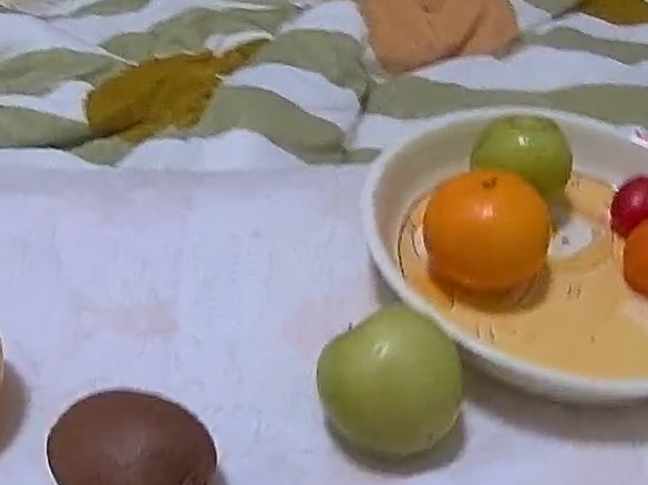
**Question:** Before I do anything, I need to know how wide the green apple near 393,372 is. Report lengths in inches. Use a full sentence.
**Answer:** The breadth of the green apple near 393,372 is about 2.2 inches.

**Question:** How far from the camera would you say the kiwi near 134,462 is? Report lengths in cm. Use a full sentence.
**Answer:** The kiwi near 134,462 has a depth from the camera of 27.6 centimetres.

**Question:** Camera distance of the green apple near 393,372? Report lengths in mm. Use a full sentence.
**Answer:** The green apple near 393,372 appears at a camera distance of 293 millimetres.

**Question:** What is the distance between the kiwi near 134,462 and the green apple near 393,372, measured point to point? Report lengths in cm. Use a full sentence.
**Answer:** The kiwi near 134,462 and the green apple near 393,372 sit about 9.7 centimetres from each other.

